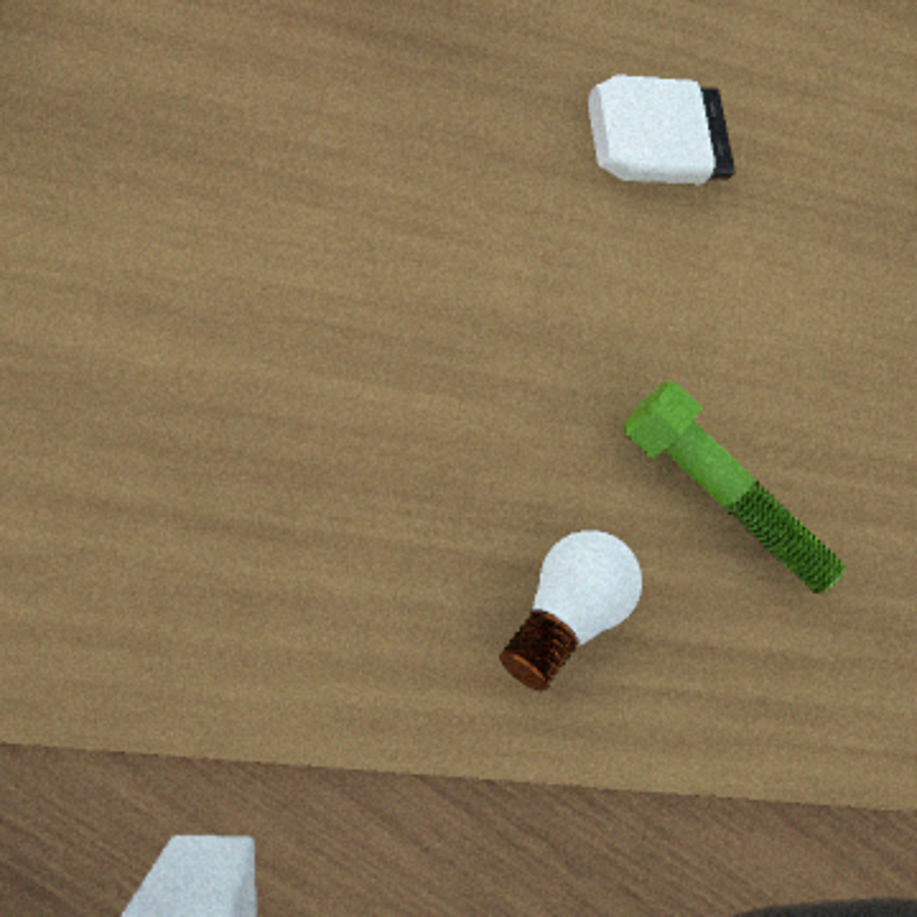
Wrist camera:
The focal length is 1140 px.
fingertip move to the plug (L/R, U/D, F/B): 3 centimeters right, 11 centimeters up and 17 centimeters forward.
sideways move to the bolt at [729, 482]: 4 centimeters right.
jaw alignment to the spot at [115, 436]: 9 centimeters left and 4 centimeters up.
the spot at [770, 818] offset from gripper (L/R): 5 centimeters right.
